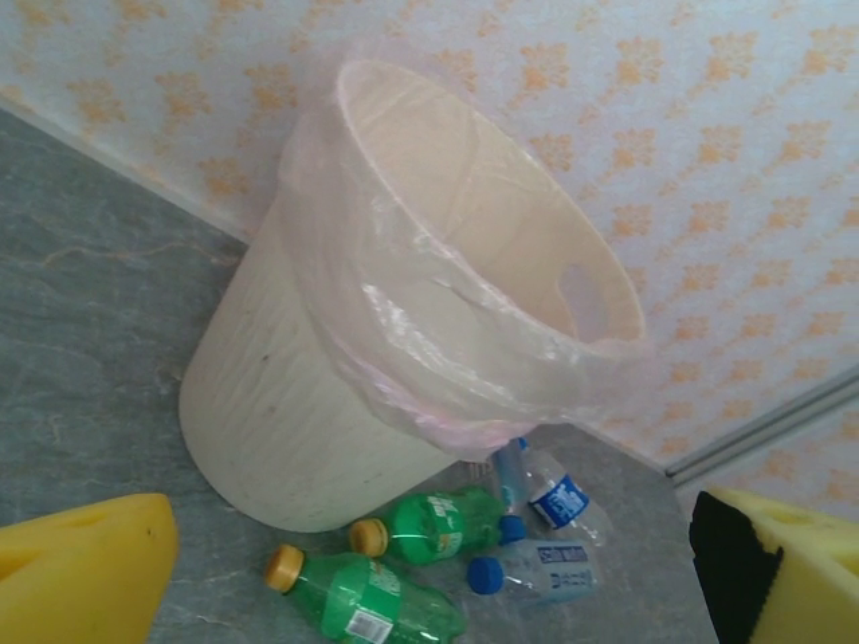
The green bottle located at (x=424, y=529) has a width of 58 mm.
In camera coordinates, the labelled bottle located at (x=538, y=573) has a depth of 504 mm.
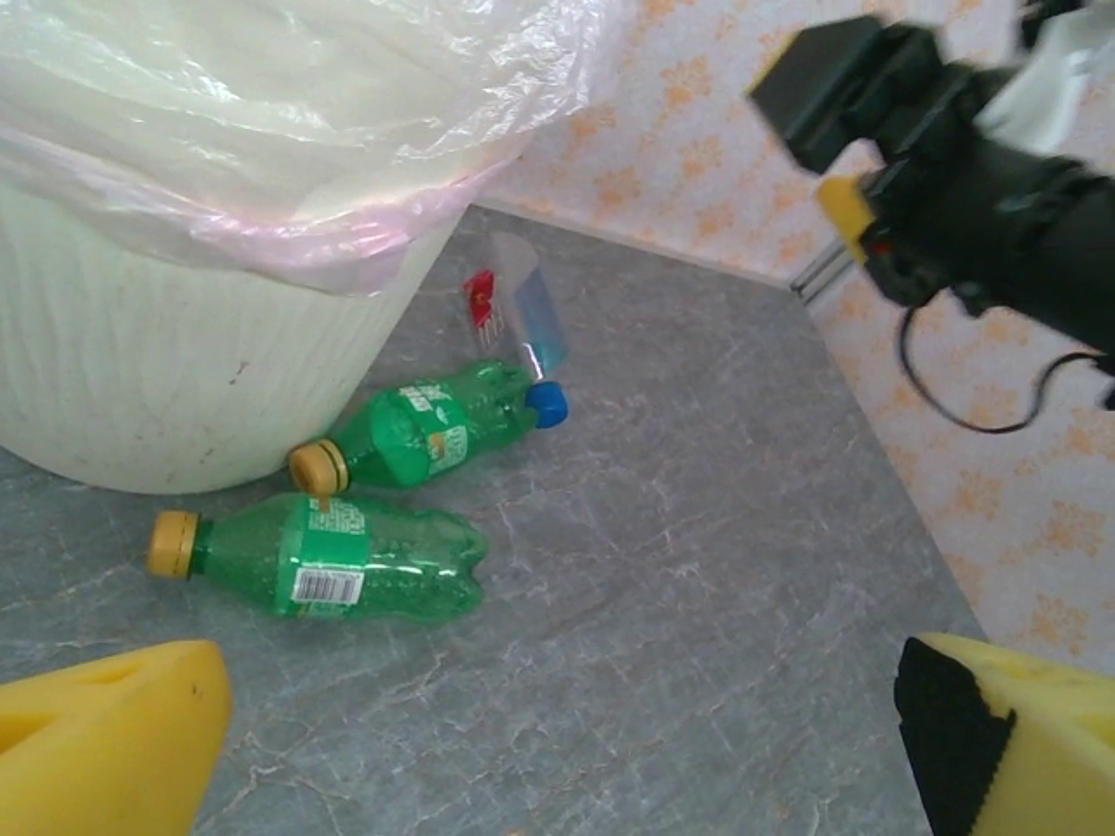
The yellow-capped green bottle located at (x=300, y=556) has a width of 56 mm.
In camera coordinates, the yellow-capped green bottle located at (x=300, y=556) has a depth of 317 mm.
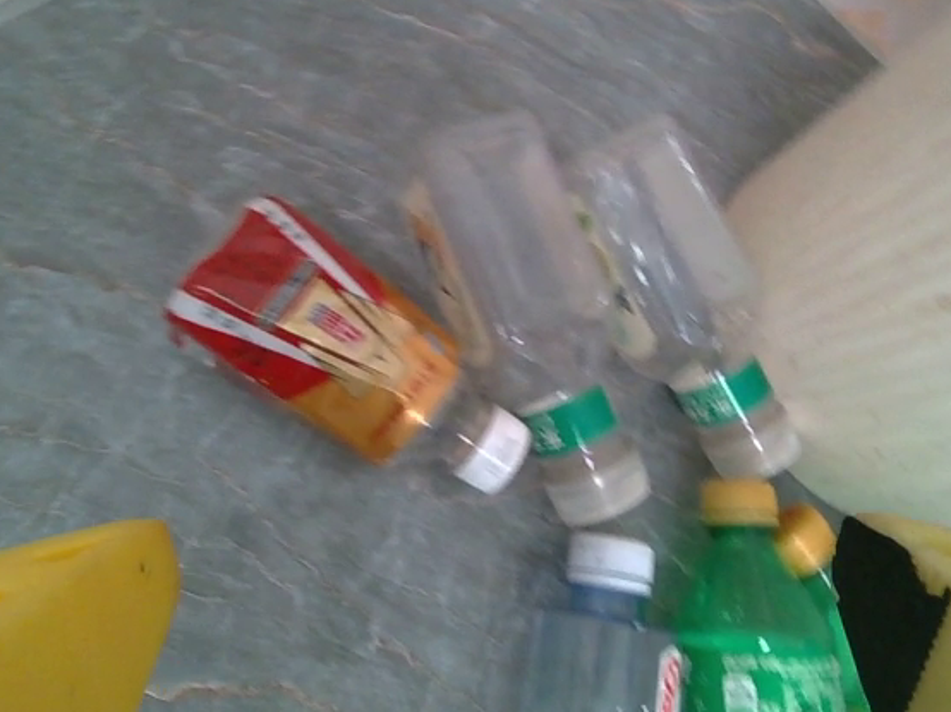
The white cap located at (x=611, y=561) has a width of 18 mm.
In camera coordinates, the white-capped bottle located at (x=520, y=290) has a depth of 255 mm.
